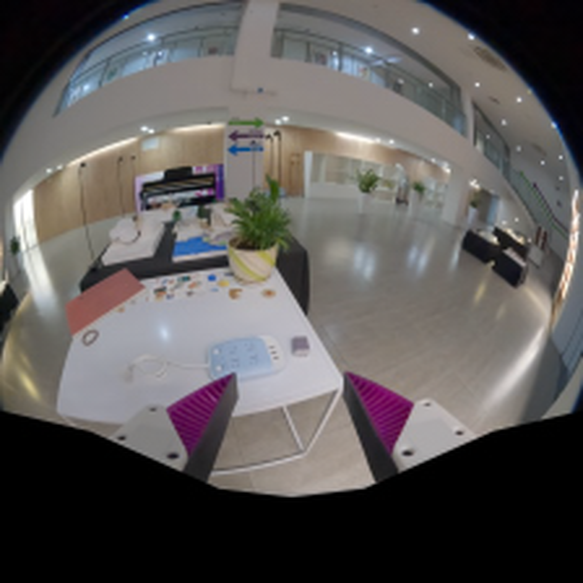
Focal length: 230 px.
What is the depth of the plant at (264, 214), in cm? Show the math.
Real size ≈ 17.1 cm
Opposite edges: (234, 219), (286, 212)
Apparent size = √((286 − 234)² + (219 − 212)²) = 52 px
Distance from the camera = focal length × real size / apparent size = 230 × 17.1 / 52 = 75.6 cm
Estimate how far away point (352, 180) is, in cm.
599.5
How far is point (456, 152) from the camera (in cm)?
411.1
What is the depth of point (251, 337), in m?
0.571
